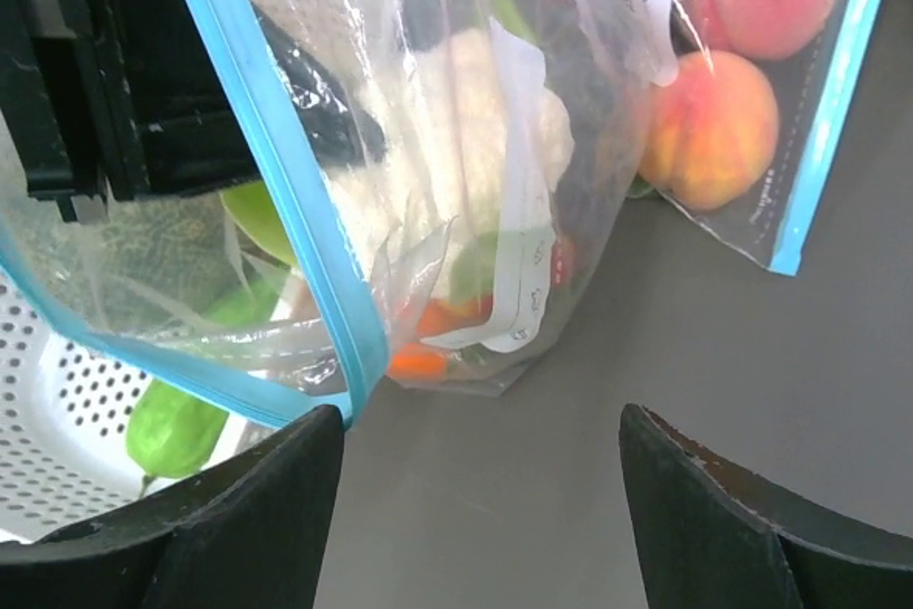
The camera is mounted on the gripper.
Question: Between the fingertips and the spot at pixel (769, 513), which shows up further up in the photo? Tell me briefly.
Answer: In the photo, the fingertips appear further up.

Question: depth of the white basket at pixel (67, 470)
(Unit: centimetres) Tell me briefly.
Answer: The scene depth at the white basket is 35.9 cm.

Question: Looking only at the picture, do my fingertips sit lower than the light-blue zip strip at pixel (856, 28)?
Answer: Yes.

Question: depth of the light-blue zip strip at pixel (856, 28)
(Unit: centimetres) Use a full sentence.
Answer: The scene depth at the light-blue zip strip at pixel (856, 28) is 28.2 cm.

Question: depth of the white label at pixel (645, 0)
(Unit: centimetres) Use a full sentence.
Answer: The scene depth at the white label at pixel (645, 0) is 26.7 cm.

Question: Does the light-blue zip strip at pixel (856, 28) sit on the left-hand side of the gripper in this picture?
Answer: No.

